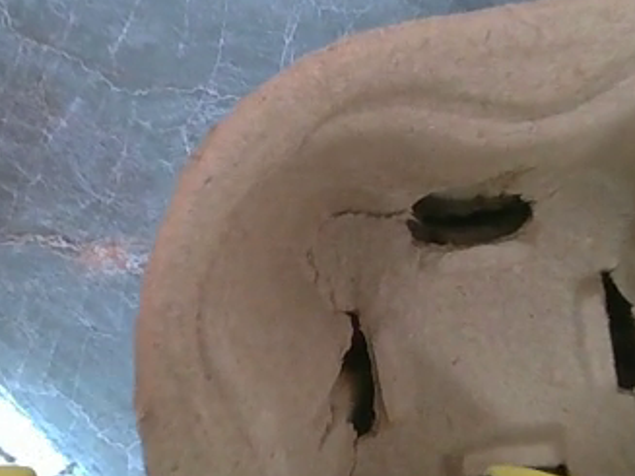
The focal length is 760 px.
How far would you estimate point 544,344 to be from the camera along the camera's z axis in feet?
0.439

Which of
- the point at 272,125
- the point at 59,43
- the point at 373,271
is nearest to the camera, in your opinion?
the point at 272,125

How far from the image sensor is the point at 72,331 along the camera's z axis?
225 mm

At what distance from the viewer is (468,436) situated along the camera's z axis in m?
0.134

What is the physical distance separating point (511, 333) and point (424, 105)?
57 mm

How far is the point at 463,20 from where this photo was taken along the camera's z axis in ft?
0.298

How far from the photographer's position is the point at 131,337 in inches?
8.83

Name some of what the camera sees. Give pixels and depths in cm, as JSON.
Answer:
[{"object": "carrier", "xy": [521, 339], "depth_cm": 13.3}]

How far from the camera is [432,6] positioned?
20.9 cm

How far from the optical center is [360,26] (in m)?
0.210

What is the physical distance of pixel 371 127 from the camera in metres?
0.092

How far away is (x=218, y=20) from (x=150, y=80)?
26mm

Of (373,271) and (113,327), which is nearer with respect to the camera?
(373,271)

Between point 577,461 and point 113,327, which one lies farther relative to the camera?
point 113,327

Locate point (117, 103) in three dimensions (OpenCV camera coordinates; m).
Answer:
(-0.058, -0.039, 0.216)

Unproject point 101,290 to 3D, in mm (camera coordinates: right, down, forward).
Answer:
(-65, 16, 223)

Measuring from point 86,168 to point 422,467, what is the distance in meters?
0.134

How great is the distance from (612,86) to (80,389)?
18.3 centimetres
